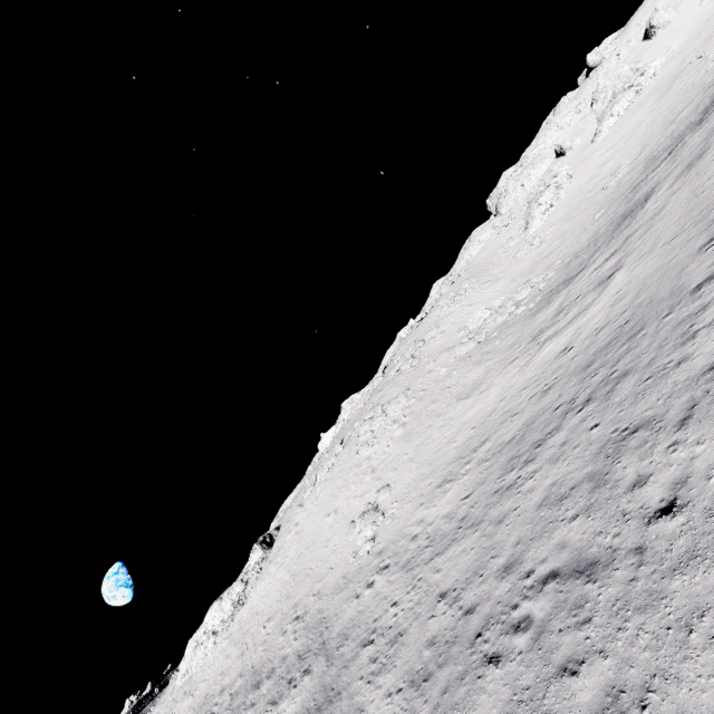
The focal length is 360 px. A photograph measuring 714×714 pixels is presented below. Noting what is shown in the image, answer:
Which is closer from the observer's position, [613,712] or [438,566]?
[613,712]

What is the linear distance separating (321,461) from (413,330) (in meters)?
23.0

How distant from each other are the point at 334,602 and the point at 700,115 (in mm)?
42866

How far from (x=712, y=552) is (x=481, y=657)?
18.6 ft

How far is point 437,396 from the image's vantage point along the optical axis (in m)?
29.0

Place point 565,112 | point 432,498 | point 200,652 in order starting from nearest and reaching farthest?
point 432,498
point 200,652
point 565,112

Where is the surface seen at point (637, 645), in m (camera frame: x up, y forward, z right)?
(-4.73, 5.85, 4.60)

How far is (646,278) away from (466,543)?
13.5m

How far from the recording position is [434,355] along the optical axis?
121 feet

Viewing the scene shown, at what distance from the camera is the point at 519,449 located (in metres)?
14.7

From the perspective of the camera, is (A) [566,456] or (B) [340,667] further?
(B) [340,667]

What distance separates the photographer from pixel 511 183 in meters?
63.0

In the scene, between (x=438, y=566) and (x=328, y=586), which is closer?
(x=438, y=566)

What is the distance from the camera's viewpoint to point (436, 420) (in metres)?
26.6

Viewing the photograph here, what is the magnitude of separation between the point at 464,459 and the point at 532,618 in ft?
37.5

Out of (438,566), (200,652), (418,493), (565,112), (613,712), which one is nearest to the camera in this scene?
(613,712)

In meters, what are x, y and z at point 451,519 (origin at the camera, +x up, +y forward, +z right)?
(-7.13, 15.67, 4.14)

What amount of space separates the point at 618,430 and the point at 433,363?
25340mm

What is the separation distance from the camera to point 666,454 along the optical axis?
8.09 meters

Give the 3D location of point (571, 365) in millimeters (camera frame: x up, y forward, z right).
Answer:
(-372, 15867, 9545)

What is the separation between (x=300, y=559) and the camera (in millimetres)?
29125

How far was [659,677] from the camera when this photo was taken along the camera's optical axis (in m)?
5.29

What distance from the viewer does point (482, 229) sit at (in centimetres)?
6619
